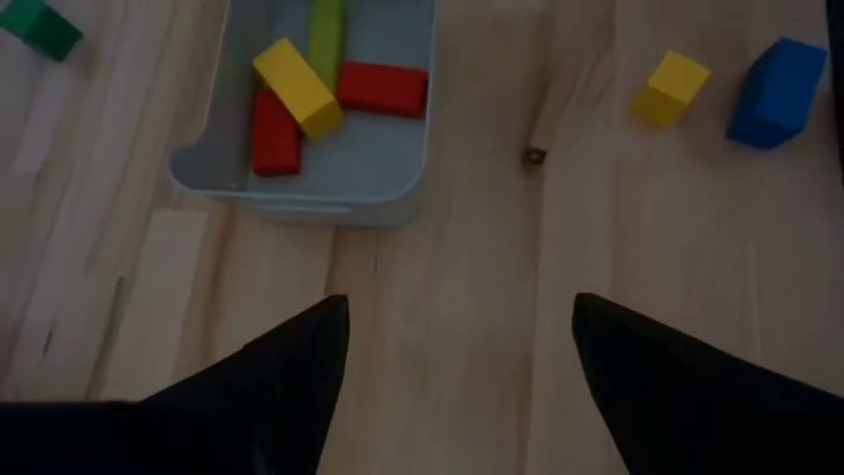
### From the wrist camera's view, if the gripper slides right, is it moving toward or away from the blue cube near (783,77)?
toward

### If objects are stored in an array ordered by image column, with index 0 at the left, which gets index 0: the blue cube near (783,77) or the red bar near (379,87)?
the red bar

